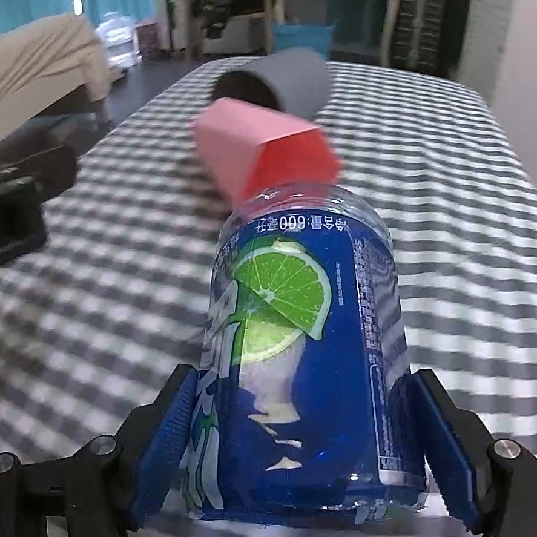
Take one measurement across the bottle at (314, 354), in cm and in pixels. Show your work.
Actual size ≈ 5.8 cm
Edge pixels: (202, 354), (405, 354)
Size in pixels = 405 - 202 = 203 px
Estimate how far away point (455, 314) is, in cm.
17.8
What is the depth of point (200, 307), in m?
0.18
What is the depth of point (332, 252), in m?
0.11
